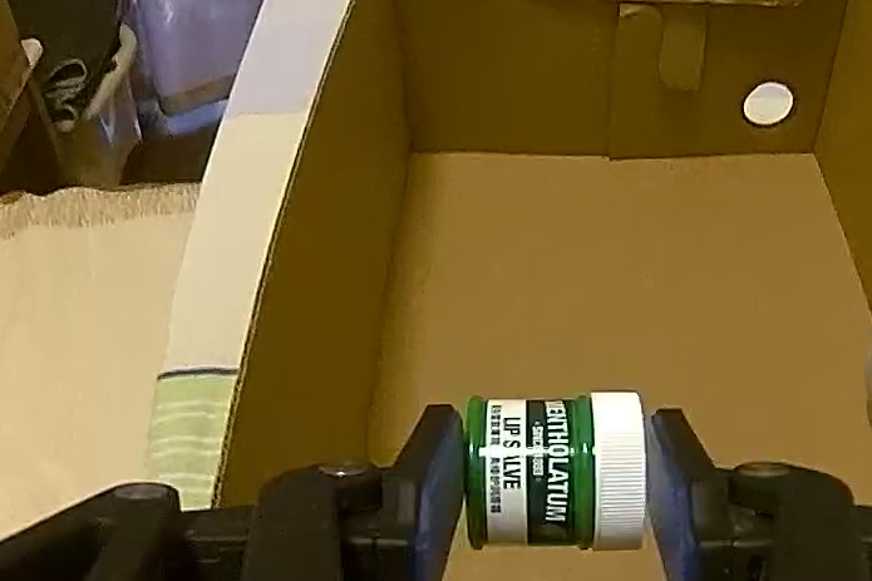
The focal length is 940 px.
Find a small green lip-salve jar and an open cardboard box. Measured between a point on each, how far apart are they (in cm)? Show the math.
Small green lip-salve jar: at (555, 471), depth ≈ 13.4 cm
Open cardboard box: at (630, 232), depth ≈ 42.8 cm
Gap in the image plane ≈ 4.1 cm
Depth gap = 42.8 − 13.4 = 29.4 cm
Distance = √(gap in the image plane² + depth gap²) = √(4.1² + 29.4²) = 29.7 cm
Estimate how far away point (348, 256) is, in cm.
31.8
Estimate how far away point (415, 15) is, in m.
0.416
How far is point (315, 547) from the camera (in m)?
0.085
